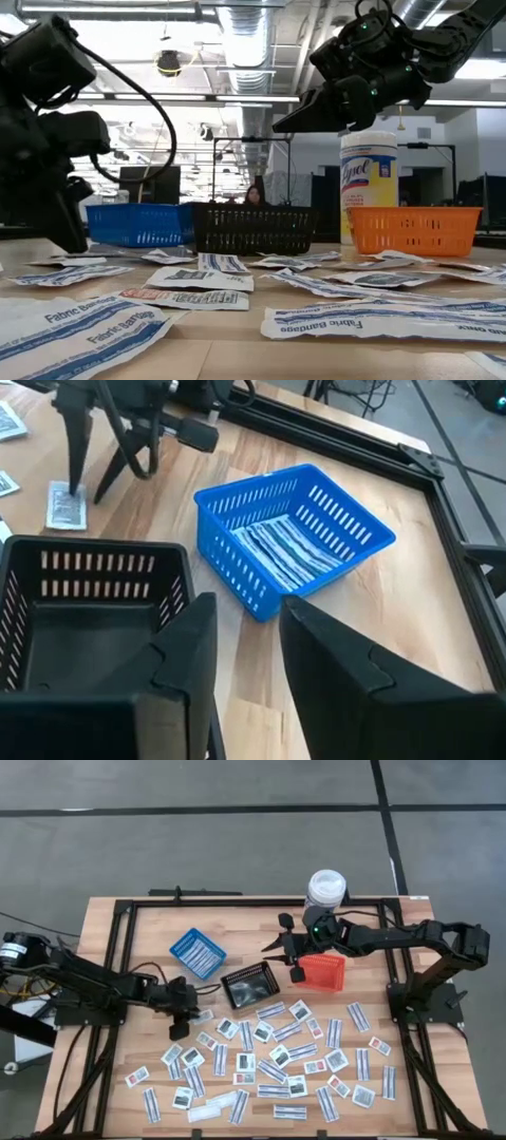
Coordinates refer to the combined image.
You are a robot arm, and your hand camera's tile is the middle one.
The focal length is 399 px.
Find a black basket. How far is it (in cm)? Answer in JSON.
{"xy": [90, 613], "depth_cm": 28.0}
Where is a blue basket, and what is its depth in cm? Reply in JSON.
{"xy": [296, 533], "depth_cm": 40.2}
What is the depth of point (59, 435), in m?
0.415
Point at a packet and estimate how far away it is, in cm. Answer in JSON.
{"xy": [67, 509], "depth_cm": 34.5}
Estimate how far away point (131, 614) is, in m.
0.288
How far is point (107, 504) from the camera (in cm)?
36.3
